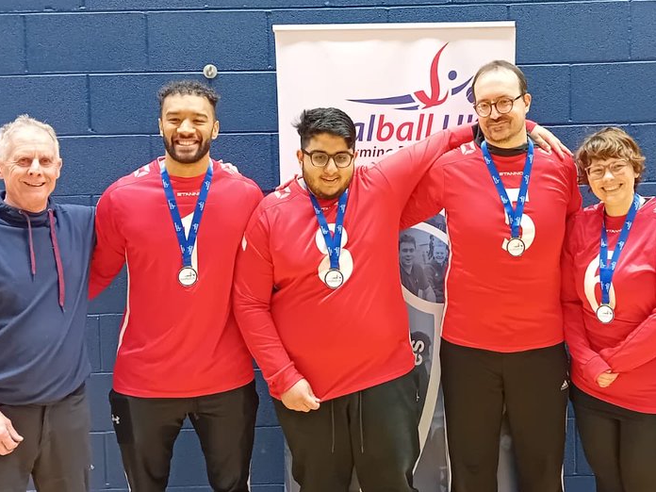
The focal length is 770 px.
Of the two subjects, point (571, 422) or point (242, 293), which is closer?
point (242, 293)

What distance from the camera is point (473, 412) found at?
2514 millimetres

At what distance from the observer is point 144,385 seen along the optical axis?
2.54 meters

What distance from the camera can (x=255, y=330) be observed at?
244cm

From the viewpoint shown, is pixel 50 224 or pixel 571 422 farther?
pixel 571 422

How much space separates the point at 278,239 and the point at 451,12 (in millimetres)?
1181

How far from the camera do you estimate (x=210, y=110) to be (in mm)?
2505

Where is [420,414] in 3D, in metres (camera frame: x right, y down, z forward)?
(0.34, 0.61, 2.78)

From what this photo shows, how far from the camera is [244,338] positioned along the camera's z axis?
251 centimetres

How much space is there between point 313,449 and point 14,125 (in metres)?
1.34

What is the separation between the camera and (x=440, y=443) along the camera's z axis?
109 inches

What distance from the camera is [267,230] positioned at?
2.46 m

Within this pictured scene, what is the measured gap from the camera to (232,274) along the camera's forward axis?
2518mm

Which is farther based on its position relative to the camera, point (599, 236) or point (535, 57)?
point (535, 57)

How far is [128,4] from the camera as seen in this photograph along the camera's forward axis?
3050mm

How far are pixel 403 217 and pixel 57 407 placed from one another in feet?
4.00

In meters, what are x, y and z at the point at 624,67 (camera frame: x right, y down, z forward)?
(1.15, -0.69, 2.87)

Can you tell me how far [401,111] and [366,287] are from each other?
698mm

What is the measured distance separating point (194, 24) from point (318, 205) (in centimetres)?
104

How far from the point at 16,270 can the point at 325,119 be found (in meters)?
1.00

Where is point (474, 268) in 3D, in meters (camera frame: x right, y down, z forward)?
(0.48, 0.07, 2.47)
